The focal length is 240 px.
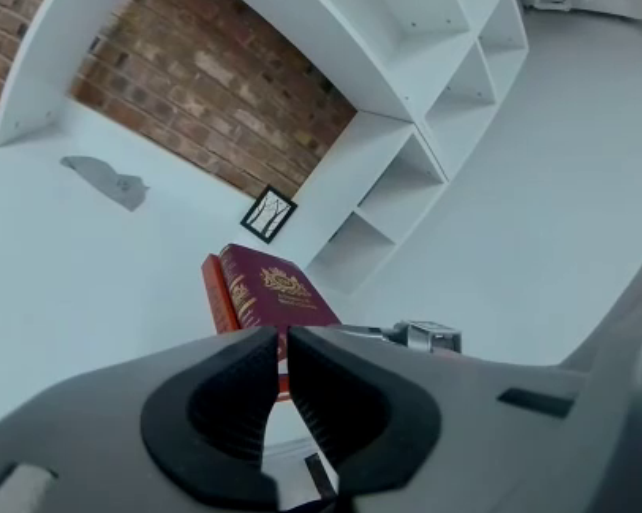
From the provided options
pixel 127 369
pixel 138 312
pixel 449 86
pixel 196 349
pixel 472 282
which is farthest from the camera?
pixel 472 282

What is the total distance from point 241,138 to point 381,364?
2.370ft

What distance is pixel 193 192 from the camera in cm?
58.2

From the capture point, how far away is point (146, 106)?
445 millimetres

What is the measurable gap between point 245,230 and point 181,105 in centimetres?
41.1

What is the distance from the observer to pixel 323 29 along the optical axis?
0.34 m

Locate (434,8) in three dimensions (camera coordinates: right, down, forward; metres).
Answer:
(0.344, -0.637, 0.420)

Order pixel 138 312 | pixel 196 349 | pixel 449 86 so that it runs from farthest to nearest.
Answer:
1. pixel 449 86
2. pixel 138 312
3. pixel 196 349

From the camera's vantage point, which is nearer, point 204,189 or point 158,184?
point 158,184

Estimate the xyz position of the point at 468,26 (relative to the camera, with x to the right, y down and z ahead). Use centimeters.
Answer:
(42.4, -56.8, 41.4)

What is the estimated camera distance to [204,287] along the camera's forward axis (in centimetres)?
38.2

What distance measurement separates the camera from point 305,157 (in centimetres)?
77.5

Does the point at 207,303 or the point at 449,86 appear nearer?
the point at 207,303

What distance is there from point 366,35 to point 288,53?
0.24 meters

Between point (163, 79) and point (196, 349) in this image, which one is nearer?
point (196, 349)

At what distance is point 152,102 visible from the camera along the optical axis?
1.464 feet

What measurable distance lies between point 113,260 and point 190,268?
0.14m

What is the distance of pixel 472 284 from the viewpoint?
0.91 metres

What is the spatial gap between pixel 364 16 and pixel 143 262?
0.84m

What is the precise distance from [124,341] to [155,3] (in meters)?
0.73

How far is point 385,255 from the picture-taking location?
802 mm

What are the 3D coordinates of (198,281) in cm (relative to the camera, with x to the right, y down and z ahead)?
(-20.8, 4.8, 38.1)

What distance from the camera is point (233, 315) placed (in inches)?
12.78
